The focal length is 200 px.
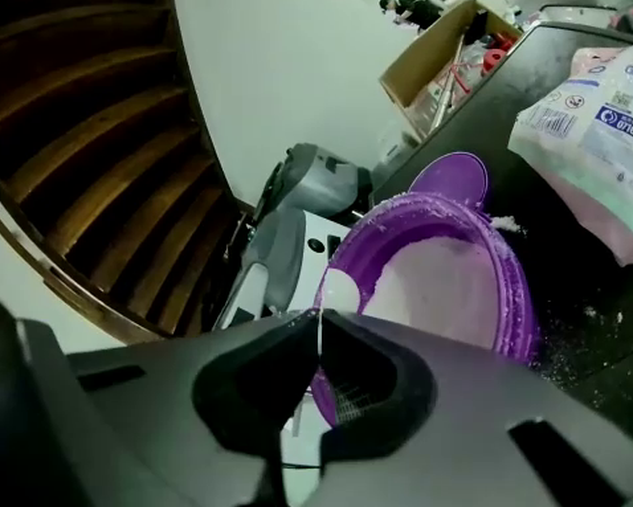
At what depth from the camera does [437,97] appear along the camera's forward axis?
21.17 inches

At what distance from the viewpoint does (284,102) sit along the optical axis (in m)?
1.046

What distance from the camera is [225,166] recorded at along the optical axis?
4.685 ft

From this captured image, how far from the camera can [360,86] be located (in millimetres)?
961

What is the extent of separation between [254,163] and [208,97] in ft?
1.933

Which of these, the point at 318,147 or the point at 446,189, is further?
the point at 318,147

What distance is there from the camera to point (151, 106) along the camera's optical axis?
2.331ft

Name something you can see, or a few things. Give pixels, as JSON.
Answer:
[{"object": "bowl", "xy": [518, 298]}, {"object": "scoop", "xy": [337, 290]}]

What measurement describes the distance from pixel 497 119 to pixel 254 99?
132.9 centimetres

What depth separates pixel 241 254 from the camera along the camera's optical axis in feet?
1.768

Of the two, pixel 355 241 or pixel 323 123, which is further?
pixel 323 123

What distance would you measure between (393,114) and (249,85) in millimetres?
985

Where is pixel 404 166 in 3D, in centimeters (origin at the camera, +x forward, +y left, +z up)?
(41.9, -21.1, 20.3)

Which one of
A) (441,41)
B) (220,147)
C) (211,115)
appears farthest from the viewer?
(220,147)

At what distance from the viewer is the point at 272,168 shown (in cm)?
144.8

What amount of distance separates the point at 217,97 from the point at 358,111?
3.141ft

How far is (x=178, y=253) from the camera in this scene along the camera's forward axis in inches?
46.64

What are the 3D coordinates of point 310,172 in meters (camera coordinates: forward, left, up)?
(0.924, 0.031, 0.394)
